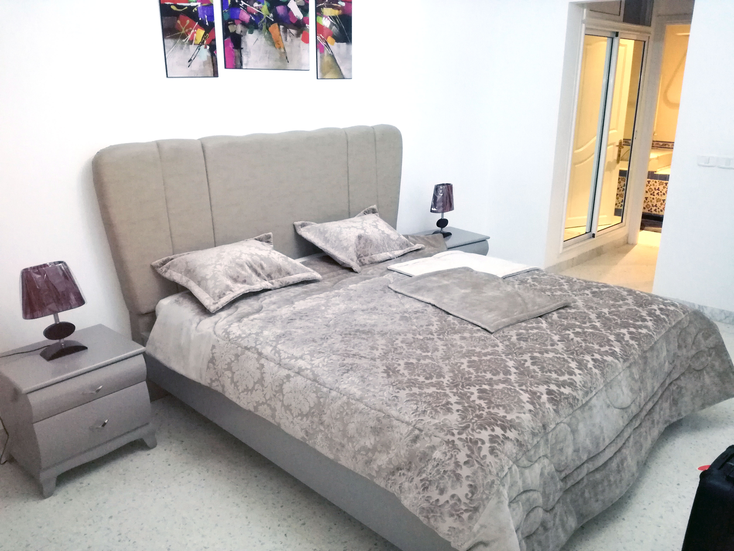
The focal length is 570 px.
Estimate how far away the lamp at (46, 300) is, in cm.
246.5
